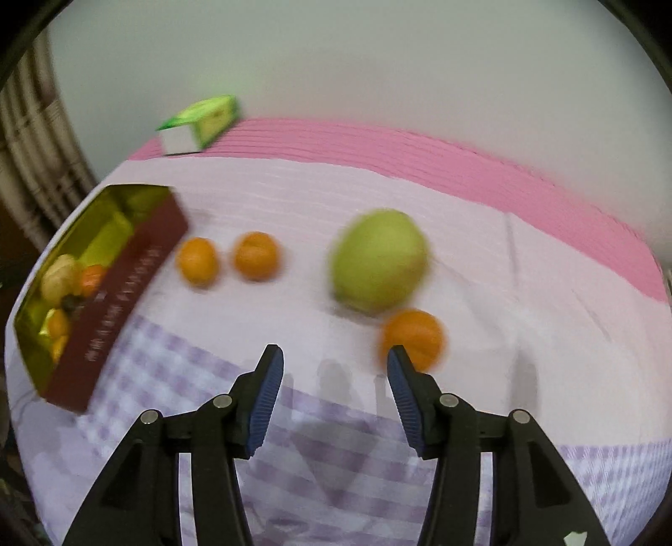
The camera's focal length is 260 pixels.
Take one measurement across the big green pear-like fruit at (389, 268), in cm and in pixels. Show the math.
True size: about 5.5 cm
Edges: (341, 239), (417, 285)
Size in the image = sqrt((417 - 341)^2 + (285 - 239)^2) = 89 px
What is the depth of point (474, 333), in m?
0.172
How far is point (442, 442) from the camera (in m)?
0.061
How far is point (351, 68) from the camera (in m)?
0.286
